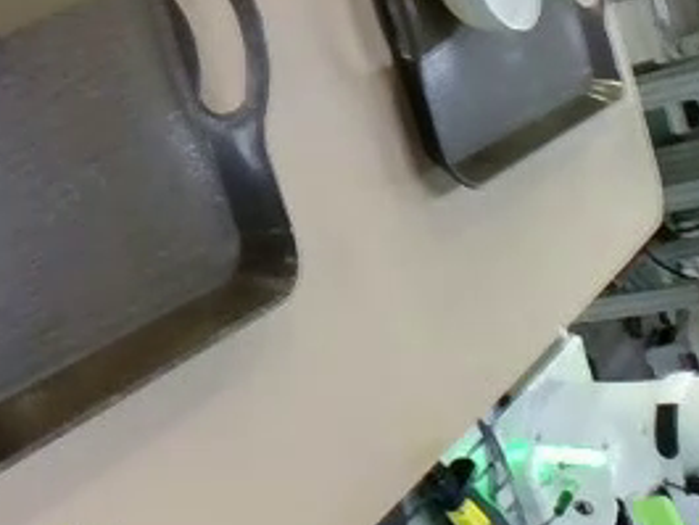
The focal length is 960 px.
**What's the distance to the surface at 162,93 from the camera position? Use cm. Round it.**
About 48 cm from the camera.

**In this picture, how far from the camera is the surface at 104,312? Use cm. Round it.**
44 cm, roughly.

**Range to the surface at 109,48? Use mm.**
Maybe 456 mm.

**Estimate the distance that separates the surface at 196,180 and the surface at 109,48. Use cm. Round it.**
Roughly 8 cm in a straight line.

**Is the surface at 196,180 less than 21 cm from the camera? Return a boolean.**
False

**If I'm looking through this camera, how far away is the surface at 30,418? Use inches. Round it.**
Estimated at 15 in.

